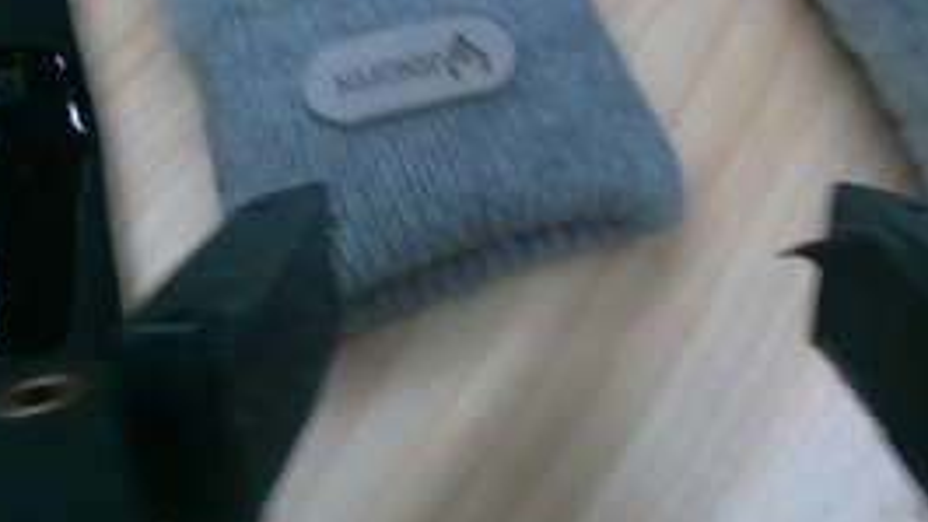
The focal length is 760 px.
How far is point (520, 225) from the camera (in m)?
0.14
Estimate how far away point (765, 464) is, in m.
0.14
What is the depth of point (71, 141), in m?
0.15
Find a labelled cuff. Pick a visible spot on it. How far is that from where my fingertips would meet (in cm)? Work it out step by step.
Where the fingertips would meet: pixel (596, 262), depth ≈ 11.2 cm
Labelled cuff: pixel (418, 127), depth ≈ 13.9 cm
Forward = object depth - fingertip depth = 13.9 - 11.2 = 2.7 cm
Right of the fingertips ≈ -3.0 cm
Down from the fingertips ≈ -2.4 cm
Distance = √(forward² + right² + down²) = √(2.7² + (-3.0)² + (-2.4)²) = 4.7 cm
